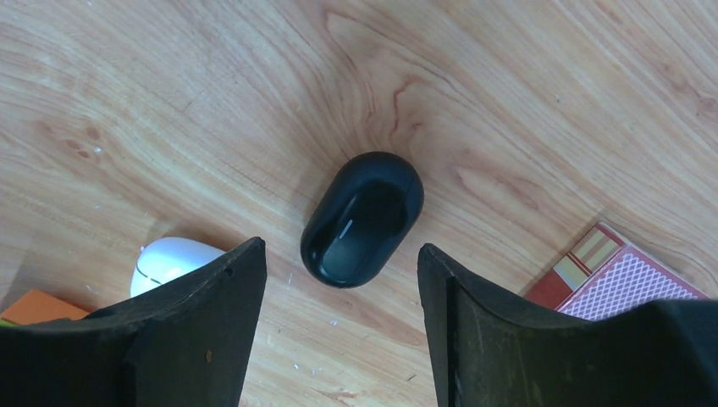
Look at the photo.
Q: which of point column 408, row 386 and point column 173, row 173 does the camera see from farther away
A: point column 408, row 386
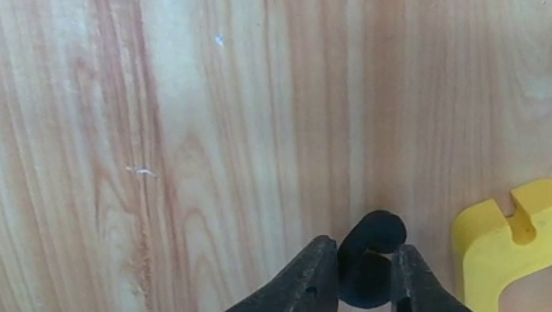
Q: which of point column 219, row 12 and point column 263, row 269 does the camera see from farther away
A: point column 263, row 269
